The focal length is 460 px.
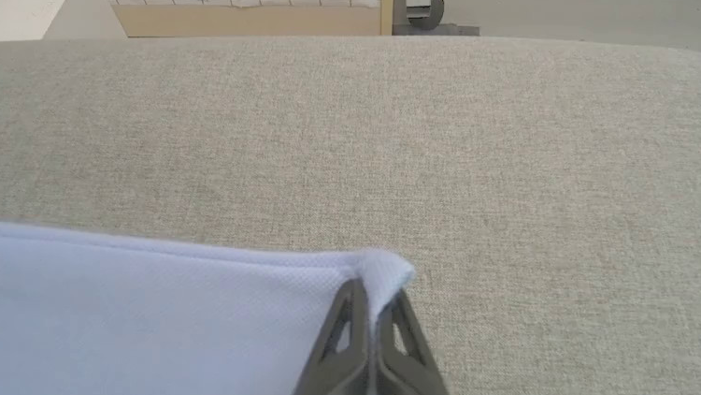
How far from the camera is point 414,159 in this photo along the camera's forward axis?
0.758 ft

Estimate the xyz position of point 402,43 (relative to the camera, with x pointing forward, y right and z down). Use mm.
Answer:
(300, 33, -94)

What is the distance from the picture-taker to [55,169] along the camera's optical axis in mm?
231

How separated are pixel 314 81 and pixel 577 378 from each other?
198 mm

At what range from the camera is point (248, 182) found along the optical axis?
22.3 cm

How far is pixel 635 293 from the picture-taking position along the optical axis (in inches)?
7.43

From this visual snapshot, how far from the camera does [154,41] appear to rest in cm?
30.7

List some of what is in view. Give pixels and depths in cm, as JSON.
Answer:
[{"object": "garment", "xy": [37, 364], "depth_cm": 16.3}]

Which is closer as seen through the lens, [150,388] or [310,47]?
[150,388]

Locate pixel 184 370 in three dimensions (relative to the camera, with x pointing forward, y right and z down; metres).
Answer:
(0.157, -0.058, 0.060)

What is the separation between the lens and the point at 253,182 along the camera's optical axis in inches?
8.80

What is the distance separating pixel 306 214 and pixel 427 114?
8.9 cm

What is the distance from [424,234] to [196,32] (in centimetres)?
76.0

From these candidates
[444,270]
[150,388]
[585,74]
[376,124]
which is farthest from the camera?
[585,74]

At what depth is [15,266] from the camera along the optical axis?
179mm

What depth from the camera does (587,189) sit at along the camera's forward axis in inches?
8.64

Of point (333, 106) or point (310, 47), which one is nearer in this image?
point (333, 106)

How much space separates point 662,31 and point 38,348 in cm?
97.1
